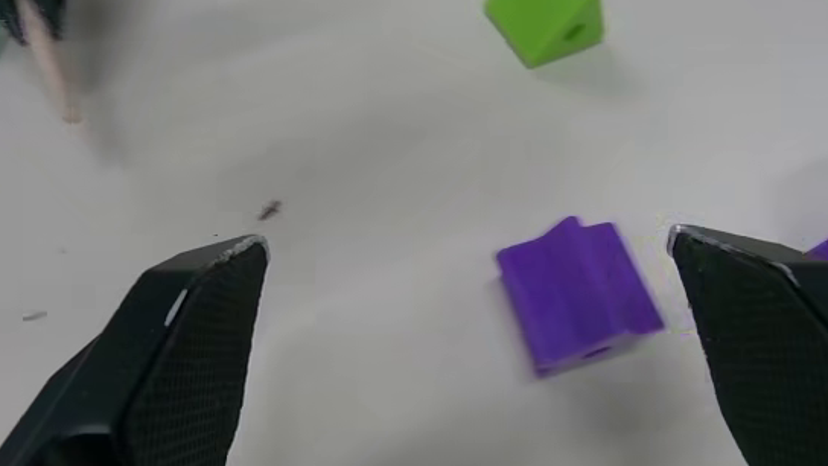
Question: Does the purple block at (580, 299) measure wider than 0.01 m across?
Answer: yes

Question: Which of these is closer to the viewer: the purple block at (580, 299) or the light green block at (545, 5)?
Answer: Between the purple block at (580, 299) and the light green block at (545, 5), the one closer to the camera is the purple block.

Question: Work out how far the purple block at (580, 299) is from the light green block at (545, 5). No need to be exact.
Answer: A string stretched from the purple block at (580, 299) to the light green block at (545, 5) would measure 4 in.

